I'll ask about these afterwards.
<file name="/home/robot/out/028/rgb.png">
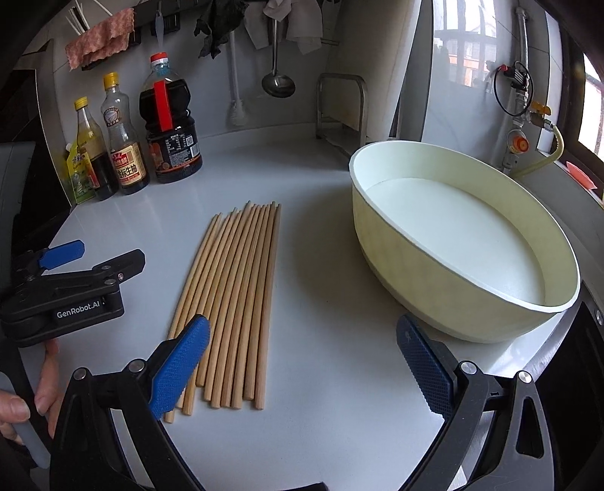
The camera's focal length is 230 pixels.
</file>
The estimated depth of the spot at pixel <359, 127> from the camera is 321 mm.
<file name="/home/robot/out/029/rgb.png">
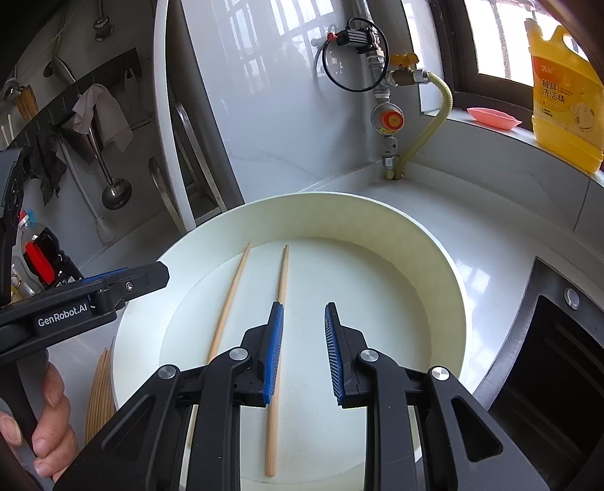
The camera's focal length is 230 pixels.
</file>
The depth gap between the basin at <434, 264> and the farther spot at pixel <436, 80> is 53 mm.
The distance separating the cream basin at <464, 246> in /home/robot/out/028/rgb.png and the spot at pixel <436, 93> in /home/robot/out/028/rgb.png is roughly 257 mm.
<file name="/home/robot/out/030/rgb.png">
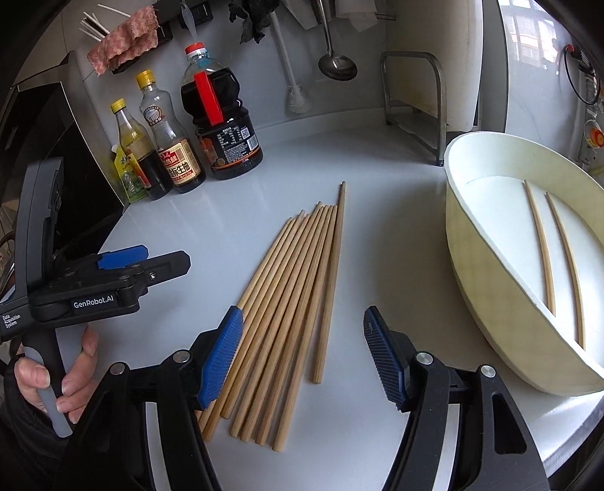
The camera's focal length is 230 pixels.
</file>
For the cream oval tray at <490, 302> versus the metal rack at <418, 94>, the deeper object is the metal rack.
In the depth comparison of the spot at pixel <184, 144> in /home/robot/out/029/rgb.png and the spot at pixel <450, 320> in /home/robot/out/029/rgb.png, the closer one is the spot at pixel <450, 320> in /home/robot/out/029/rgb.png.
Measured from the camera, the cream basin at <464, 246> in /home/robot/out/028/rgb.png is 209 mm away.
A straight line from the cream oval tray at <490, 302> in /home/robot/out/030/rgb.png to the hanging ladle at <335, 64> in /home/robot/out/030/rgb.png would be 418 mm long.
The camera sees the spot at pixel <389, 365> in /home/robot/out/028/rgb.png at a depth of 154 mm.
